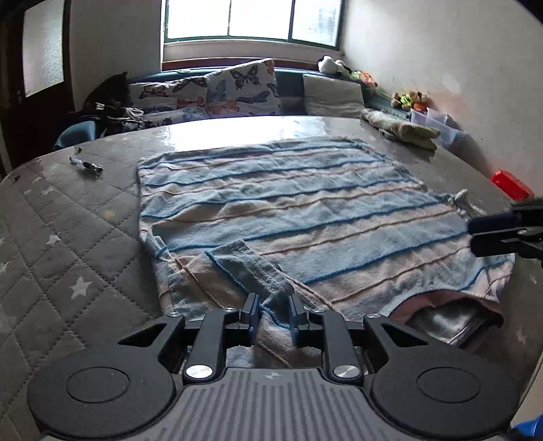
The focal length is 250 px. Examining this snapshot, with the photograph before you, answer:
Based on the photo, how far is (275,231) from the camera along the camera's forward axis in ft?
0.780

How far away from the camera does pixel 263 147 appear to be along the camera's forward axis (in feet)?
1.295

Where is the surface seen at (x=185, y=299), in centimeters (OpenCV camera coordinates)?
(-5.9, 4.1, 15.7)

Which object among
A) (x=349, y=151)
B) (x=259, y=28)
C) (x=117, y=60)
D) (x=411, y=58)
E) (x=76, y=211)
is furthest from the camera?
(x=259, y=28)

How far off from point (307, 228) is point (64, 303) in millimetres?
238

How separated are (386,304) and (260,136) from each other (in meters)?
0.377

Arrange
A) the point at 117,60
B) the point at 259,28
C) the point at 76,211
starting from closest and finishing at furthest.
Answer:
the point at 76,211
the point at 117,60
the point at 259,28

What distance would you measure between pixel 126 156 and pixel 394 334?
0.433 metres

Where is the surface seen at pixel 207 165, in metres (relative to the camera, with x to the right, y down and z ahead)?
(-0.095, -0.102, 0.337)

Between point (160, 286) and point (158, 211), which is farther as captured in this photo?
point (158, 211)

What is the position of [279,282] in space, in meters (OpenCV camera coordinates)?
(0.004, 0.031, 0.171)

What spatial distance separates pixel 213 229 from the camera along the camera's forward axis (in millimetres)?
233

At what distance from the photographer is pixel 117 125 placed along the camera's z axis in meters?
1.110

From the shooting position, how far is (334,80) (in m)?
1.802

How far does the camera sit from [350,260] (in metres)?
0.214

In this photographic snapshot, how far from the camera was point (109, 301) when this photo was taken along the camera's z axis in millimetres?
160

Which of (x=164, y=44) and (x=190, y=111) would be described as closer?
(x=190, y=111)

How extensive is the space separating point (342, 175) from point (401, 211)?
4.06 inches

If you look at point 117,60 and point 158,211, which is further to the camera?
point 117,60

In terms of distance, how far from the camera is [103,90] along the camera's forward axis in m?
1.233

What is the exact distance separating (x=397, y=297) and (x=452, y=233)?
15.5 cm

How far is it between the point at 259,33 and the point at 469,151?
2358mm

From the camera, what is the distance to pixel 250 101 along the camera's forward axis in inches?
65.32
